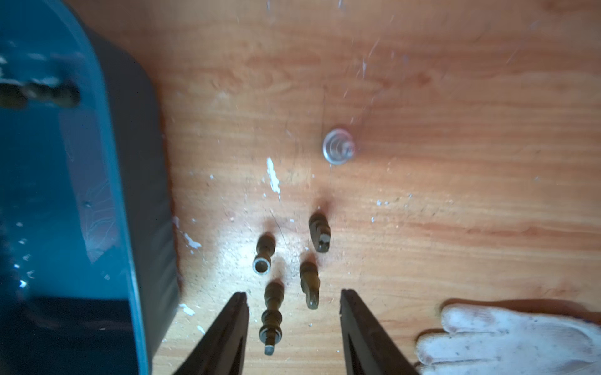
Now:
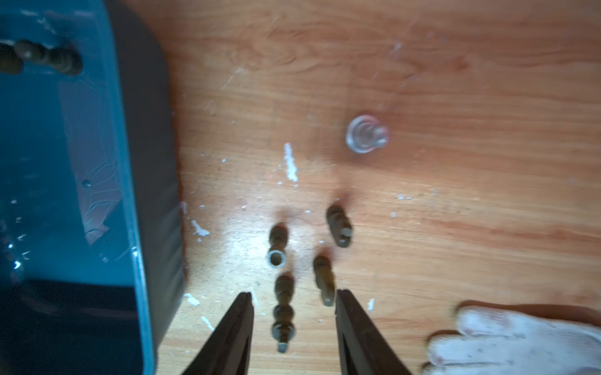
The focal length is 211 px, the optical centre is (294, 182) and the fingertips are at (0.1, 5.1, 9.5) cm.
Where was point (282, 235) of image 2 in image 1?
[269, 244]
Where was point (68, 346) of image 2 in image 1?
[70, 359]
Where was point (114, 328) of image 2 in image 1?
[113, 340]
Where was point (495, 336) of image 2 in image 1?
[481, 332]
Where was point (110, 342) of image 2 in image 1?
[109, 353]
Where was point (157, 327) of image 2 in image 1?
[151, 335]
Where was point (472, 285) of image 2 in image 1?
[454, 284]
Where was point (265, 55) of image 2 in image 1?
[244, 80]
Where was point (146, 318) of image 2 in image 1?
[140, 326]
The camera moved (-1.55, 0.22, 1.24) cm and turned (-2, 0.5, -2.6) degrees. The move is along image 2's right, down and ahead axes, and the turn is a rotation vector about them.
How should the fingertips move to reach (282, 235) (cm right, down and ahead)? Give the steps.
Same point in image 1: (269, 244)
Lens distortion: small
Corrected for the turn = (269, 244) rotated by (2, -0.5, 2.6) degrees = (265, 235)
Disparity in x = 265 − 282 = -17 px
Pixels from centre = 265 − 294 = -29 px
Depth = (focal length × move right − pixels from centre × move ahead) / disparity = (211 × (-1.55) − (-29) × 1.24) / (-17) = (-327.05 − (-35.96)) / (-17) = -291.09 / (-17) = 17.1 cm
Right of the camera ≈ -1.0 cm
Down from the camera ≈ 4.0 cm
Offset = (right, down, depth) − fingertips = (-1.0, 4.0, 17.1) − (0.1, 5.1, 9.5) = (-1.1, -1.1, 7.6) cm
If I closed now, would that point be between the fingertips? no
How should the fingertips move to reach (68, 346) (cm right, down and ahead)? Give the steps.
Same point in image 1: (70, 359)
Lens distortion: small
Corrected for the turn = (70, 359) rotated by (2, -0.5, 2.6) degrees = (65, 338)
Disparity in y = 338 − 346 = -8 px, too small to triangulate
Depth by eye ≈ 16.6 cm
Right of the camera ≈ -17.8 cm
Down from the camera ≈ 12.1 cm
Offset = (right, down, depth) − fingertips = (-17.8, 12.1, 16.6) − (0.1, 5.1, 9.5) = (-17.9, 7.0, 7.1) cm
If I closed now, would that point be between the fingertips? no
